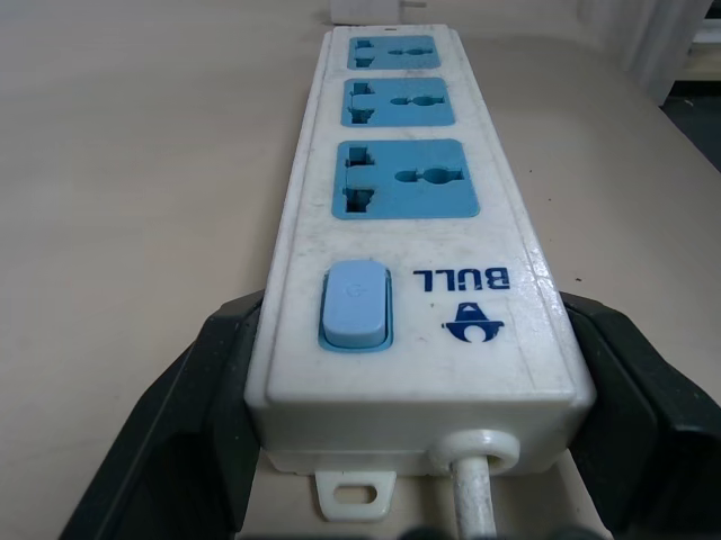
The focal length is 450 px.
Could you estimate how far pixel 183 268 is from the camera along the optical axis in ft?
0.427

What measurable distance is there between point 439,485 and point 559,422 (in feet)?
0.096

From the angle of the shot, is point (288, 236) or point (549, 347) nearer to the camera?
point (549, 347)

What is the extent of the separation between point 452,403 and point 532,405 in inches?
0.49

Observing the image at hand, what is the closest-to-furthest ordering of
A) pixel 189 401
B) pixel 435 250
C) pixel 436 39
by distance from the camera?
pixel 189 401, pixel 435 250, pixel 436 39

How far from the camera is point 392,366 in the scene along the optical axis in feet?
0.238

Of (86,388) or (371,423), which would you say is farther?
(86,388)

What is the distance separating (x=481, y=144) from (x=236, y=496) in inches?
3.95

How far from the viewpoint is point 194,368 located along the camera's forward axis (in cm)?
6.8

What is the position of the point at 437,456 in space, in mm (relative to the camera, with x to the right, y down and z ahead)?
(14, 33, 79)

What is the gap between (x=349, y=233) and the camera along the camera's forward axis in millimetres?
95

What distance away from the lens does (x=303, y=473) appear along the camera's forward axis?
89 mm

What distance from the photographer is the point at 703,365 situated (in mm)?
105

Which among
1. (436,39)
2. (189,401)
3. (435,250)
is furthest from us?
(436,39)

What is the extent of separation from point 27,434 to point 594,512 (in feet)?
0.387

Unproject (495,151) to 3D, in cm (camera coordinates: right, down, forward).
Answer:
(3.5, -3.2, 11.7)

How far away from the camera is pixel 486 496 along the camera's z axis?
73mm

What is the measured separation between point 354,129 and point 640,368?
9.4cm

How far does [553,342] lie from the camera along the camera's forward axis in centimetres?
7.4

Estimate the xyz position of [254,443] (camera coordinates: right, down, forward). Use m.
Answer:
(-0.018, 0.030, 0.076)

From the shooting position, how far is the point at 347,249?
92 mm

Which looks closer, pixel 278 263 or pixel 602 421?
pixel 602 421

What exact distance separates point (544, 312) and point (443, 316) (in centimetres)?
1.8
